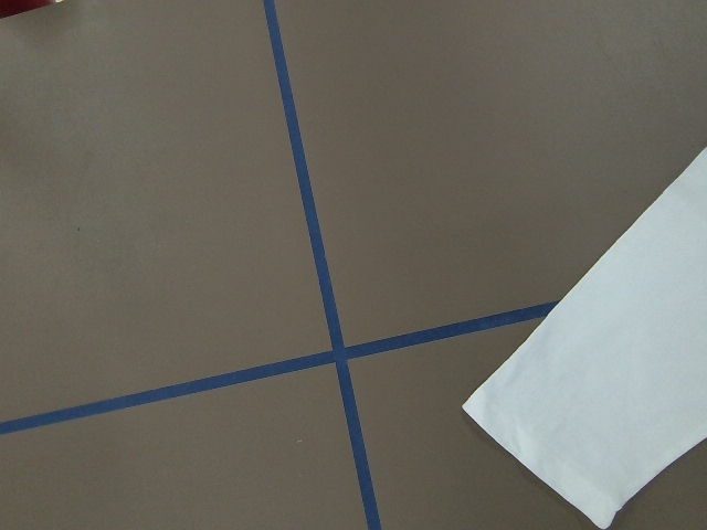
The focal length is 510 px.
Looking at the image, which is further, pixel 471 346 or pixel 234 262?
pixel 234 262

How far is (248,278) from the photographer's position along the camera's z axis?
0.438m

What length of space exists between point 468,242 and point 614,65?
7.87 inches

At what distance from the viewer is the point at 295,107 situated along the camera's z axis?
1.516 ft

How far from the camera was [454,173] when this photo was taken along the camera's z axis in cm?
43.7

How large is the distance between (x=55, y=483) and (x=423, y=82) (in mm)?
462

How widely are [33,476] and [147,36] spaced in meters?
0.406

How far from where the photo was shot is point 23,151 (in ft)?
1.578

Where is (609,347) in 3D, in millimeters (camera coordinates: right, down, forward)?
(198, 62, 399)

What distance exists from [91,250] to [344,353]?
0.802 feet

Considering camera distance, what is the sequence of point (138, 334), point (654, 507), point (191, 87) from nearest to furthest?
point (654, 507) < point (138, 334) < point (191, 87)

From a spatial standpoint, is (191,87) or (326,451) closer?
(326,451)

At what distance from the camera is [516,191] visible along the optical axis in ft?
1.407

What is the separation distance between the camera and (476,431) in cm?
39.9

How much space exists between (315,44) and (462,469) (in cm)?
38.7

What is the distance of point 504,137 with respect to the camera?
1.437 ft

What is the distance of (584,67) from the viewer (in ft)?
1.449

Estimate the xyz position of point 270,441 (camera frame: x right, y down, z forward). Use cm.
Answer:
(-6.7, 13.9, 41.3)

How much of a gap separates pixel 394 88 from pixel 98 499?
1.400 feet

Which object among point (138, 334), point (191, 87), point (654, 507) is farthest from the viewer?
point (191, 87)

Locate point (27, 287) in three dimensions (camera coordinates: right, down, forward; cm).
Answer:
(-29.1, 1.7, 45.6)

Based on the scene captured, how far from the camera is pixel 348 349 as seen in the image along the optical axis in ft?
1.377

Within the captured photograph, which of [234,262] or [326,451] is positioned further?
[234,262]
